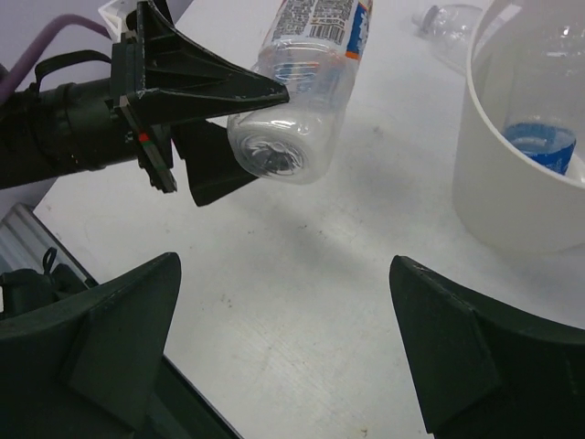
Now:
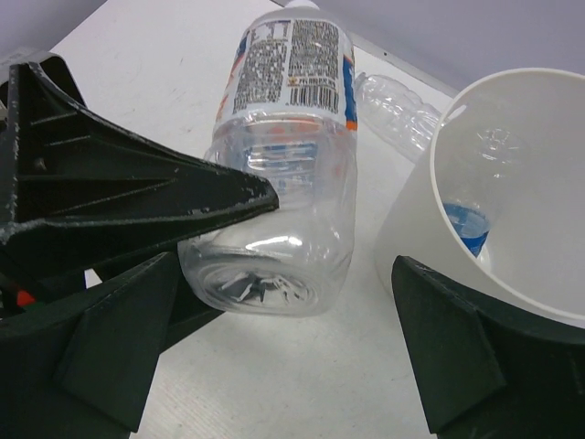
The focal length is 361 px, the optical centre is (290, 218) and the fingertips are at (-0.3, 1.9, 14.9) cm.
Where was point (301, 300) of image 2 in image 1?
[299, 167]
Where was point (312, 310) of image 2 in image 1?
[307, 176]
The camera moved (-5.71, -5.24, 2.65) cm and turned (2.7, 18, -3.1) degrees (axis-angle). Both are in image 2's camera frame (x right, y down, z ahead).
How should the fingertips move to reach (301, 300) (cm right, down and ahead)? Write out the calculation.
Same point in image 1: (299, 167)
Lens distortion: small
With the camera's turn undone = (299, 167) rotated by (-2.7, -18, 3.1) degrees = (185, 180)
Parallax in y = 180 - 300 = -120 px
Pixels from centre = 180 - 218 = -38 px
Depth = (focal length × move down - pixels from centre × move ahead) / parallax = (361 × (-5.24) - (-38) × 2.65) / (-120) = (-1891.64 - (-100.7)) / (-120) = -1790.94 / (-120) = 14.9 cm
Right of the camera = (x - centre x) × depth / focal length = (301 - 290) × 14.9 / 361 = 0.5 cm
Down from the camera = (y - centre y) × depth / focal length = (300 - 218) × 14.9 / 361 = 3.4 cm
From the fingertips = (right, down, depth) - fingertips = (0.5, 3.4, 14.9) - (-0.3, 1.9, 14.9) = (0.8, 1.5, 0.0) cm
Between the fingers? yes
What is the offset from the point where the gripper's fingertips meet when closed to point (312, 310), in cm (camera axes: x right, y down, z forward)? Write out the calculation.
Same point in image 1: (307, 176)
Lens distortion: small
With the camera's turn undone = (307, 176) rotated by (-2.7, -18, 3.1) degrees = (193, 190)
Parallax in y = 190 - 310 = -120 px
Pixels from centre = 190 - 218 = -28 px
Depth = (focal length × move down - pixels from centre × move ahead) / parallax = (361 × (-5.24) - (-28) × 2.65) / (-120) = (-1891.64 - (-74.2)) / (-120) = -1817.44 / (-120) = 15.1 cm
Right of the camera = (x - centre x) × depth / focal length = (312 - 290) × 15.1 / 361 = 0.9 cm
Down from the camera = (y - centre y) × depth / focal length = (310 - 218) × 15.1 / 361 = 3.8 cm
From the fingertips = (right, down, depth) - fingertips = (0.9, 3.8, 15.1) - (-0.3, 1.9, 14.9) = (1.2, 1.9, 0.2) cm
Between the fingers? maybe
